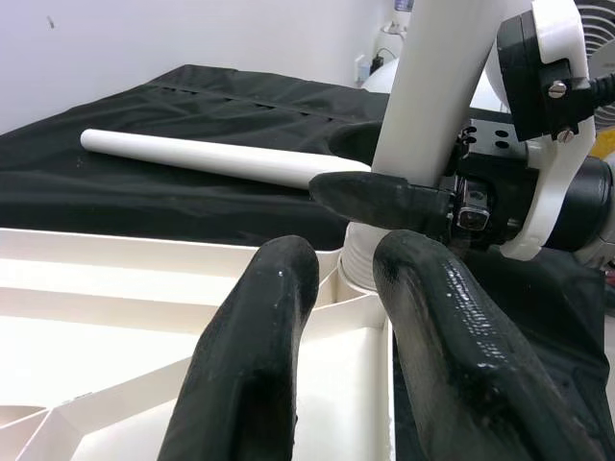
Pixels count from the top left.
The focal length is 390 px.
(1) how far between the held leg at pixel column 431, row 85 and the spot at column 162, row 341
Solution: ~21.1 centimetres
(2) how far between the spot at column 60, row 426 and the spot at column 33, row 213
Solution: ~20.9 centimetres
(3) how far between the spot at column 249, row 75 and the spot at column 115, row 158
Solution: ~28.0 centimetres
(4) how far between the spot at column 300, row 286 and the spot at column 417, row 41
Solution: ~13.0 centimetres
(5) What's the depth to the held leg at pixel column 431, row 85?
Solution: ~16.7 centimetres
